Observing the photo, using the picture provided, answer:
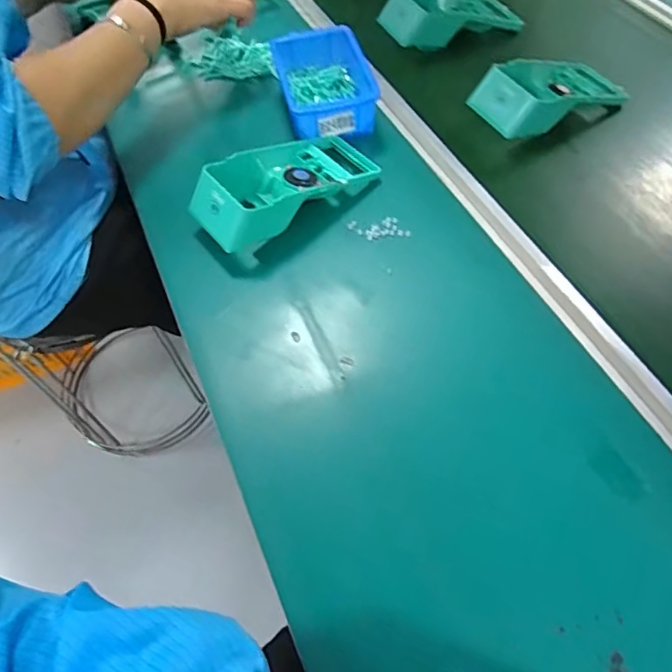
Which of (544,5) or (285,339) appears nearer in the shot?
(285,339)

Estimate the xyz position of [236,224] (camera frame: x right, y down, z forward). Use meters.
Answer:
(-0.090, -0.101, 0.461)

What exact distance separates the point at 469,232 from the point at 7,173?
1.370 feet

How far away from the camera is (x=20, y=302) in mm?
653

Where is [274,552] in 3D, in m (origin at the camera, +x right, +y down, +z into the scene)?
(-0.041, 0.146, 0.344)

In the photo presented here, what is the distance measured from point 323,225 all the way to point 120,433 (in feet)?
3.167

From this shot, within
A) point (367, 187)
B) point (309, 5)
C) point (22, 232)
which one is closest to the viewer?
point (367, 187)

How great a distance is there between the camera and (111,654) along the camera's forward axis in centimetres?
26.7

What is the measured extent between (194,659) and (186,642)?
0.011 m

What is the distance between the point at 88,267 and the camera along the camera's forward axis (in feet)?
2.210

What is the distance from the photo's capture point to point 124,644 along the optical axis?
0.272m

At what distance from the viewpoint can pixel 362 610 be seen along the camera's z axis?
33.4cm

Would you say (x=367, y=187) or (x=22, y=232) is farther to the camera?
(x=22, y=232)

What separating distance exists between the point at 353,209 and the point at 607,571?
1.237 feet

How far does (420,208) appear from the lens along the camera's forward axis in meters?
0.515

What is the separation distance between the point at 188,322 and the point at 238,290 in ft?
0.181

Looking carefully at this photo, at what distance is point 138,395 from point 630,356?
1127mm

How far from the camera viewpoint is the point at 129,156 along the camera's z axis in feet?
1.853

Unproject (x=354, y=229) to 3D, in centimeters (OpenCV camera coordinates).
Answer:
(1.8, -10.5, 50.4)

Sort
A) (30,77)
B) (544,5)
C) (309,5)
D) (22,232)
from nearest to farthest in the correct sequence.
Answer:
1. (30,77)
2. (22,232)
3. (309,5)
4. (544,5)

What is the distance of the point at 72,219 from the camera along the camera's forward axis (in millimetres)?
654

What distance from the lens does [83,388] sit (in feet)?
4.061

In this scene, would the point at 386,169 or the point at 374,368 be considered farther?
the point at 386,169
